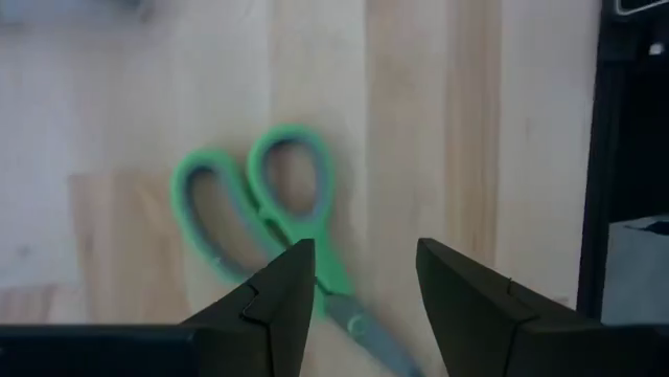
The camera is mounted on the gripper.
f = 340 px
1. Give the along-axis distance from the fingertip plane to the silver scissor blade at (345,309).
0.046 metres
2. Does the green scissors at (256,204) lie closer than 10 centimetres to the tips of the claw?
Yes
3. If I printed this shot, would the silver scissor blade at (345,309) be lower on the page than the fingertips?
Yes
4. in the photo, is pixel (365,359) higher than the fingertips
No
